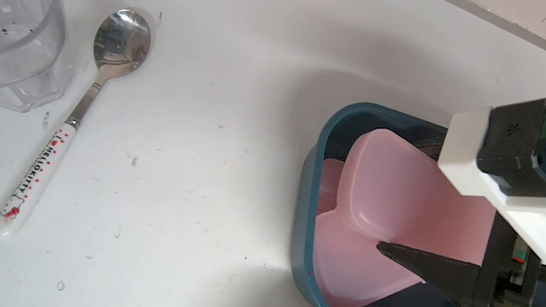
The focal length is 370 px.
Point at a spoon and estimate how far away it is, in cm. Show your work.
Position in the image: (122, 38)
Edges: (18, 230), (138, 13)
Size in the image = sqrt((138 - 18)^2 + (230 - 13)^2) = 248 px
True size: about 16.9 cm
Depth = focal length * true size / size in the image = 370 * 16.9 / 248 = 25.2 cm
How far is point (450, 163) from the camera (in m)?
0.155
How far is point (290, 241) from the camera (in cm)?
31.4
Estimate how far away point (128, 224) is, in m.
0.269
